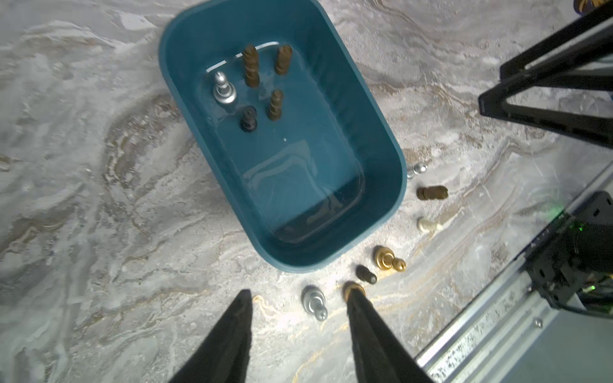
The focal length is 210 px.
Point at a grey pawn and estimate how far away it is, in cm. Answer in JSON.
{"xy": [314, 299], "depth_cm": 22.8}
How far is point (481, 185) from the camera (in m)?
0.302
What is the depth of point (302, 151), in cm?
25.6
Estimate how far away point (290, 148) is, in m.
0.253
